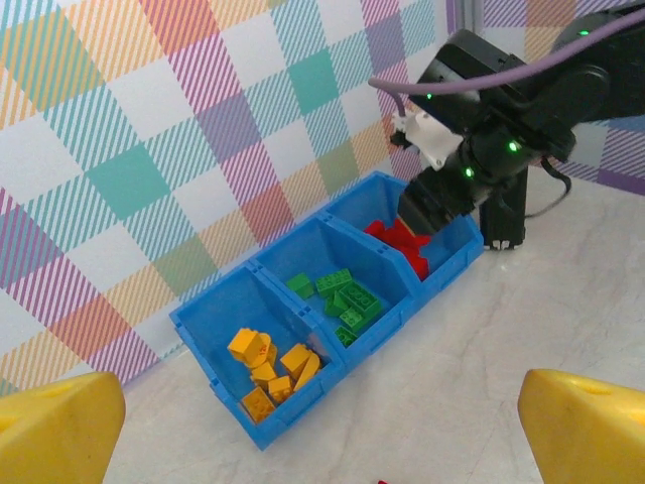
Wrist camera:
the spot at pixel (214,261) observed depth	717 mm.
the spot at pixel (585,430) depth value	72 mm.
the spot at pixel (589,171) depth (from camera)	812 mm.
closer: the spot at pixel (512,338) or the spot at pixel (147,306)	The spot at pixel (512,338).
